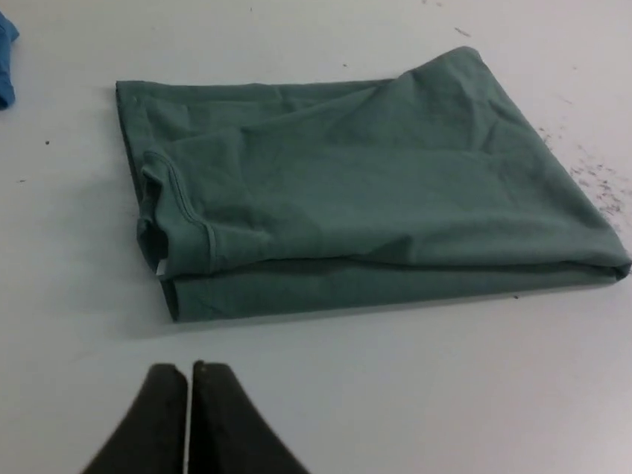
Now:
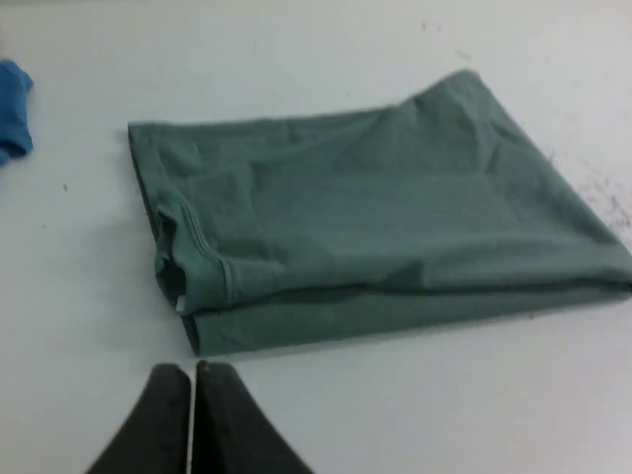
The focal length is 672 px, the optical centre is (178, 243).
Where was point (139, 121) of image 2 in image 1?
[128, 80]
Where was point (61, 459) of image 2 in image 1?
[29, 421]
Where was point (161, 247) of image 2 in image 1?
[144, 208]
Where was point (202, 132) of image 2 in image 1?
[192, 94]
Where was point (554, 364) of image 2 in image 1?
[537, 347]
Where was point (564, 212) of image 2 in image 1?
[557, 194]
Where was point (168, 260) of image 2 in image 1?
[150, 223]
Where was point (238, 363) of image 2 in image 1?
[217, 331]
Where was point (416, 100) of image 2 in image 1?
[415, 75]
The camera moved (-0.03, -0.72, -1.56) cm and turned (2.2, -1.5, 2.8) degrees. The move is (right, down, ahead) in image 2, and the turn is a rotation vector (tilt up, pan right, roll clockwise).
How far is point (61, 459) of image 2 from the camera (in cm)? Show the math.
In image 1: (29, 421)
Lens distortion: small
With the camera's turn undone = (29, 421) rotated by (-2.2, 1.5, -2.8) degrees = (55, 455)
Parallax in x = 55 - 61 = -6 px, too small to triangulate
Estimated depth: about 35.6 cm
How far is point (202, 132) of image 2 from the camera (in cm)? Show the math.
In image 1: (192, 94)
Lens distortion: small
With the camera's turn undone = (192, 94) rotated by (-2.2, 1.5, -2.8) degrees = (203, 120)
Parallax in y = 120 - 132 = -12 px
Pixels from centre = 120 - 243 = -123 px
Depth = (focal length * move down - pixels from centre * move ahead) / parallax = (672 * (-0.72) - (-123) * (-1.56)) / (-12) = (-483.84 - 191.88) / (-12) = -675.72 / (-12) = 56.3 cm
